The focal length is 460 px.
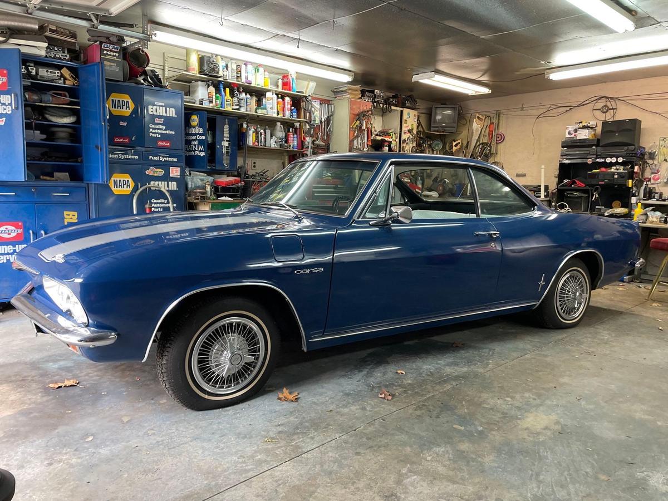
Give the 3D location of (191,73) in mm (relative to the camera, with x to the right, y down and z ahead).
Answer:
(-2134, -2649, 6895)

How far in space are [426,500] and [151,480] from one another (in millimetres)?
1241

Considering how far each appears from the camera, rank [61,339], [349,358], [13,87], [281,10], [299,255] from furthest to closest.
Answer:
[281,10] → [13,87] → [349,358] → [299,255] → [61,339]

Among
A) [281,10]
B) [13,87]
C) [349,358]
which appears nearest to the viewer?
[349,358]

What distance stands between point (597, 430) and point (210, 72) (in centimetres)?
668

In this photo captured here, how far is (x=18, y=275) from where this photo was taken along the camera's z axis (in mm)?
5008

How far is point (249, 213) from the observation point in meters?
3.39

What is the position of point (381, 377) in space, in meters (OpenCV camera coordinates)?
(0.34, 0.91, 3.29)

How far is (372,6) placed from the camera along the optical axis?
216 inches

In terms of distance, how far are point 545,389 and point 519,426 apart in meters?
0.65

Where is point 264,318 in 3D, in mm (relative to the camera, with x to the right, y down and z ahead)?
(-417, 407, 2779)

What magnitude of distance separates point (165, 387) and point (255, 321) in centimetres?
62

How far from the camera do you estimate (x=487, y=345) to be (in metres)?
4.06

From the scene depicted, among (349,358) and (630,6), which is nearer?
(349,358)

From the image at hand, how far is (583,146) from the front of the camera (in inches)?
342

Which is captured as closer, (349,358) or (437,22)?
(349,358)

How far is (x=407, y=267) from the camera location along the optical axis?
321 cm

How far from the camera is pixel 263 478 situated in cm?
214

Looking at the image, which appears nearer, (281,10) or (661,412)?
(661,412)

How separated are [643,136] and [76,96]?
9.56 meters

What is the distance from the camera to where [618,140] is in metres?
8.23

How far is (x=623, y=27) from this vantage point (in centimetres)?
570

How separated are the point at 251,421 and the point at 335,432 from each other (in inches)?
19.3
